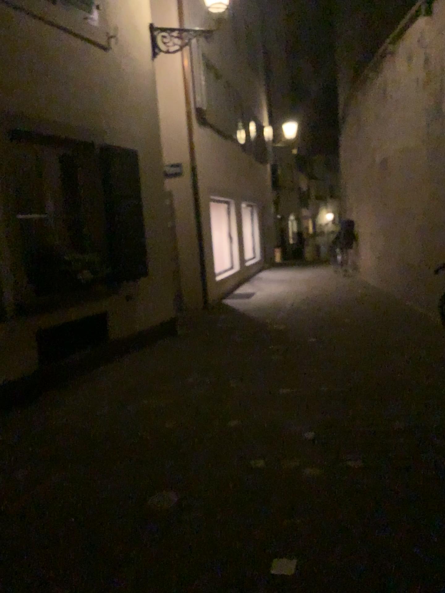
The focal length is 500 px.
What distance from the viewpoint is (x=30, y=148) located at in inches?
184

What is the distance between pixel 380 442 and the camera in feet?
10.8

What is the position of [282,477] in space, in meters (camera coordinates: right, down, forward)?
(0.36, 1.11, 2.98)

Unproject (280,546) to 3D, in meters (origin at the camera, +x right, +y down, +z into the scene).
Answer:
(0.27, 1.20, 2.33)

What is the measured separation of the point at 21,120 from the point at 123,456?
125 inches

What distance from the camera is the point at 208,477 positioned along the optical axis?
307 centimetres

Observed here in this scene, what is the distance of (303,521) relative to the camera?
2.52m

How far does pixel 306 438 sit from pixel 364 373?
4.74ft

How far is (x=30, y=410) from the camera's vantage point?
423 centimetres

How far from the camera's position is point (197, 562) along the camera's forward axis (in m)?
2.30

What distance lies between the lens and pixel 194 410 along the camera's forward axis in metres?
4.17

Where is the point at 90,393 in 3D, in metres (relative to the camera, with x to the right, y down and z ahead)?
(-1.20, 0.95, 4.57)

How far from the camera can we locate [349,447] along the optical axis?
10.7 feet

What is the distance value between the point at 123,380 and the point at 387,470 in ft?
9.19

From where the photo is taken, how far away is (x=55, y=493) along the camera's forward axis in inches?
116

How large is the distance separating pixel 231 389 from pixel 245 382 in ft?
0.72
